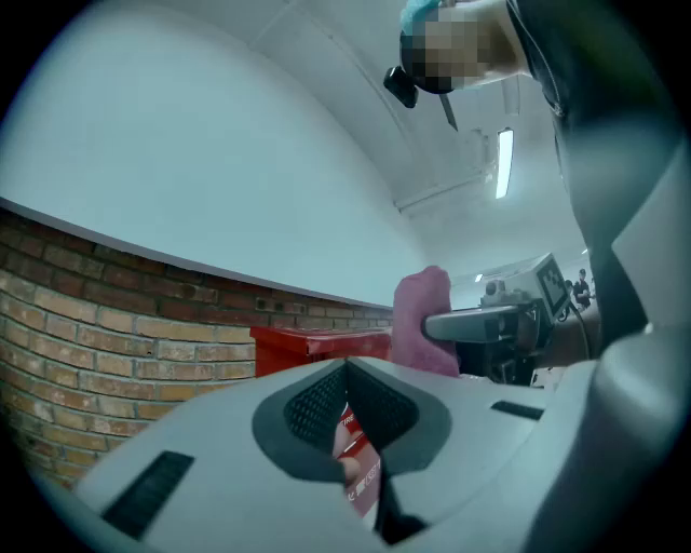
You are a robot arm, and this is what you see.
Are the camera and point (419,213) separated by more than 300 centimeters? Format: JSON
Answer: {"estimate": false}
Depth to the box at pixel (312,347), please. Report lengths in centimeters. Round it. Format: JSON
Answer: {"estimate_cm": 20}
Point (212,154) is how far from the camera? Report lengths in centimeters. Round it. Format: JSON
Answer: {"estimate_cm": 34}
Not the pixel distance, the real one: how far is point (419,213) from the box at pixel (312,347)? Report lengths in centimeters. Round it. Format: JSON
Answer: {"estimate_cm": 271}
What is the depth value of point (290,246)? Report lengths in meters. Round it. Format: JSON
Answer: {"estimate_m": 0.54}
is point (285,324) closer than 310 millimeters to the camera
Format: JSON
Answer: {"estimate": false}
